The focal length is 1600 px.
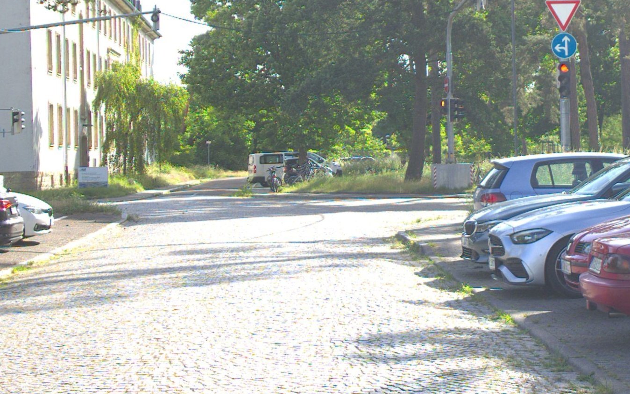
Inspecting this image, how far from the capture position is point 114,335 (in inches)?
531

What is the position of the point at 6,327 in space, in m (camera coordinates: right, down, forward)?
(-2.82, 1.19, 14.70)

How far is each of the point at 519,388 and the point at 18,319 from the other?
20.7ft

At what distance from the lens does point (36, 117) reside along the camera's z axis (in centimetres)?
6100

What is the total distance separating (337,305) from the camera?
1608 centimetres

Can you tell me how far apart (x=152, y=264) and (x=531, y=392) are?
42.5ft

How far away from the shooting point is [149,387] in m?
10.6

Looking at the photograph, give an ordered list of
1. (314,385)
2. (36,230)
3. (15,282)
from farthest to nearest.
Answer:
1. (36,230)
2. (15,282)
3. (314,385)

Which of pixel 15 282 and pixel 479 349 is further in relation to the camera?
pixel 15 282

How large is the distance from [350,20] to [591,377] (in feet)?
181

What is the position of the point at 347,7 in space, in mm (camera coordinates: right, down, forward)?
(1271, -7483, 63373)

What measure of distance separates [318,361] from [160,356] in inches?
46.4

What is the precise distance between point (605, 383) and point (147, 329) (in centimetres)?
448

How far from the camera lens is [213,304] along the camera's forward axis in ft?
53.5

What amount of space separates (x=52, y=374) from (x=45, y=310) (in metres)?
5.14

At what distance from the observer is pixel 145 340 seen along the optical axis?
43.0 feet

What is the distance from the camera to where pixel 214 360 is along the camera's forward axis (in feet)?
38.9

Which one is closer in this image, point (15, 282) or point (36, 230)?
point (15, 282)

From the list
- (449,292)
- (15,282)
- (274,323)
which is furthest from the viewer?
(15,282)

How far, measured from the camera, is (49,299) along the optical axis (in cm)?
1778

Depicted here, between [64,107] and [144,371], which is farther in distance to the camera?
[64,107]

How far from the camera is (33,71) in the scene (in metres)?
70.0

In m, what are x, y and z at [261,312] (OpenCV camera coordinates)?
(-0.51, 1.10, 15.36)
